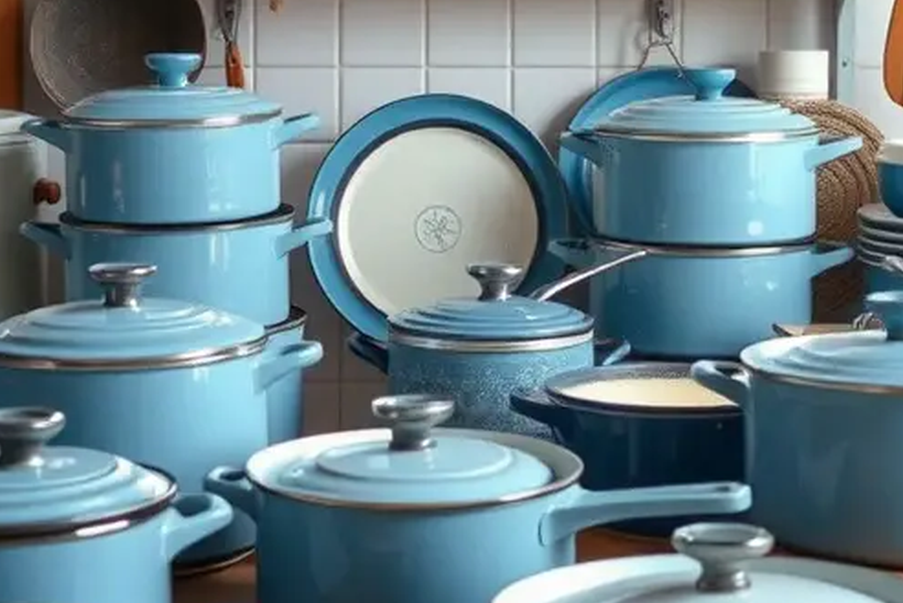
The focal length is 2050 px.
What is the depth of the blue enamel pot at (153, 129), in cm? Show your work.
Edges: (23, 127), (318, 127)
True size: about 29.9 cm
Size in pixels = 318 - 23 = 295 px
Distance = focal length * true size / size in pixels = 2050 * 29.9 / 295 = 207.8 cm
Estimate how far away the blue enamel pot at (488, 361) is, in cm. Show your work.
Edges: (351, 349), (596, 349)
True size: about 21.1 cm
Size in pixels = 596 - 351 = 245 px
Distance = focal length * true size / size in pixels = 2050 * 21.1 / 245 = 176.6 cm
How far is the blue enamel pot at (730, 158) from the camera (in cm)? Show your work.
Edges: (560, 149), (862, 149)
True size: about 33.7 cm
Size in pixels = 862 - 560 = 302 px
Distance = focal length * true size / size in pixels = 2050 * 33.7 / 302 = 228.8 cm
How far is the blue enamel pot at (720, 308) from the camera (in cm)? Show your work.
Edges: (554, 252), (853, 254)
True size: about 32.5 cm
Size in pixels = sqrt((853 - 554)^2 + (254 - 252)^2) = 299 px
Distance = focal length * true size / size in pixels = 2050 * 32.5 / 299 = 222.8 cm
